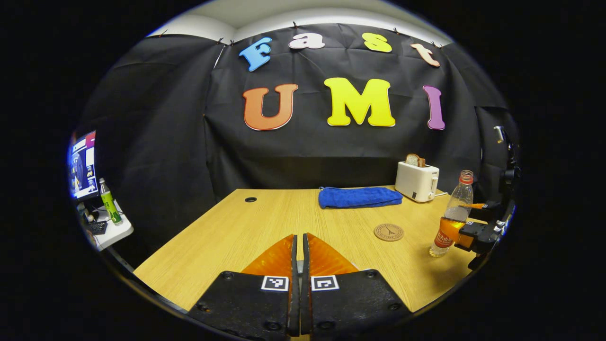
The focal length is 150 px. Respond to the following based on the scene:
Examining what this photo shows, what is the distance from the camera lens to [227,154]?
0.79 meters

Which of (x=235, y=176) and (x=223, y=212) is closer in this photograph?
(x=223, y=212)

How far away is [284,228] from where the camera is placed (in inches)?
16.38

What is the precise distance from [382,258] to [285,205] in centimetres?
41.4

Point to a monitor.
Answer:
[83, 166]

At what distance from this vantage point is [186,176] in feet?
2.16

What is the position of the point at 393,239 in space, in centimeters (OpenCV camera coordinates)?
(24.0, 19.8, 30.8)

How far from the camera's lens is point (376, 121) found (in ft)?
2.06

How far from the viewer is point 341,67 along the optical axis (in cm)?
59.5

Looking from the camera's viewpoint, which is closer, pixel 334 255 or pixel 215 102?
pixel 334 255

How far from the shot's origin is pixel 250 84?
719 mm

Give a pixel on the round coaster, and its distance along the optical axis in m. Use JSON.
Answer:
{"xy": [388, 232], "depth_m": 0.345}

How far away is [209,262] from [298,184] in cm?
58.3

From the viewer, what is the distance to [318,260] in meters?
0.09

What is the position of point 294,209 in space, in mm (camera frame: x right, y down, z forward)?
(-28, 151, 539)

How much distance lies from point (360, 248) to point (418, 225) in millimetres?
236

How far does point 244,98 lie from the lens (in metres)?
0.73

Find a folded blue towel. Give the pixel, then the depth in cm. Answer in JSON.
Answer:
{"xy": [360, 196], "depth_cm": 55.8}

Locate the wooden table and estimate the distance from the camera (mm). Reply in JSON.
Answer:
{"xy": [246, 227], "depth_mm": 405}

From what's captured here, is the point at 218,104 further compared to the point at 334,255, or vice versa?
the point at 218,104

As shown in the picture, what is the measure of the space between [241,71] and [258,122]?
1.542ft

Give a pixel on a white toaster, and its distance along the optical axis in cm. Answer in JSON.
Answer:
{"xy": [416, 181], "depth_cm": 49.1}

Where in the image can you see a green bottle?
(110, 202)
